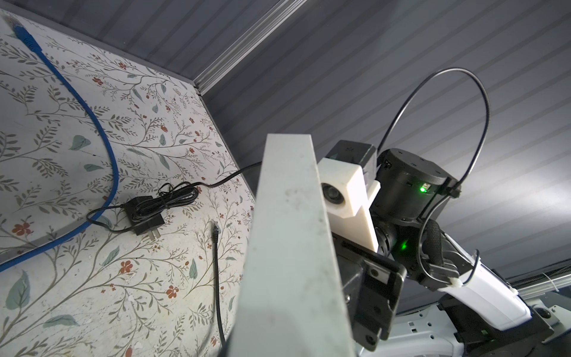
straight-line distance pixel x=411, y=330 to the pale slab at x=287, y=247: 18 inches
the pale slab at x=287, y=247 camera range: 2 inches
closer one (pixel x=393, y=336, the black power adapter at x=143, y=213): The black power adapter at x=143, y=213
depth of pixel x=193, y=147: 20 inches
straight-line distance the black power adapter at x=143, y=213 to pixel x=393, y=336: 19 inches
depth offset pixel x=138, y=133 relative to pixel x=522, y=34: -4 inches
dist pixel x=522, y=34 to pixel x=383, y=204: 27 inches
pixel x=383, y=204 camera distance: 8 inches
